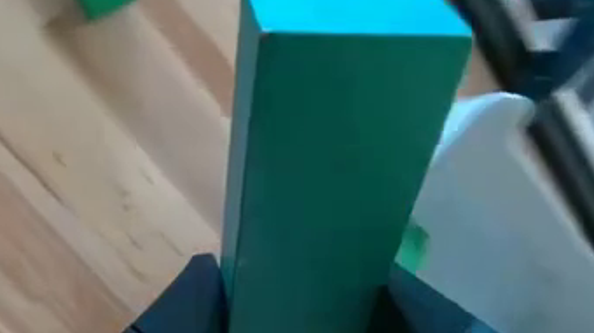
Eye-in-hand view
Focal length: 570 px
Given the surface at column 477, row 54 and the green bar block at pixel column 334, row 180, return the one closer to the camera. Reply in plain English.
Comparing how far the surface at column 477, row 54 and the green bar block at pixel column 334, row 180 are from the camera, the nearer is the green bar block at pixel column 334, row 180.
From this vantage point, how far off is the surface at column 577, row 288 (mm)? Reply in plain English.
The z-distance from the camera to the surface at column 577, row 288 is 359 mm.
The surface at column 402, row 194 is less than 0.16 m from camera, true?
Yep.
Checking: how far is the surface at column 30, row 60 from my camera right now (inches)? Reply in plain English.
The distance from the camera to the surface at column 30, row 60 is 9.8 in.
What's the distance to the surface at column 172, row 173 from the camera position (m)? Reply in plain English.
The surface at column 172, row 173 has a depth from the camera of 0.284 m.
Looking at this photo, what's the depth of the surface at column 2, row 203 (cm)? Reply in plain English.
Looking through the camera, the surface at column 2, row 203 is about 25.0 cm away.
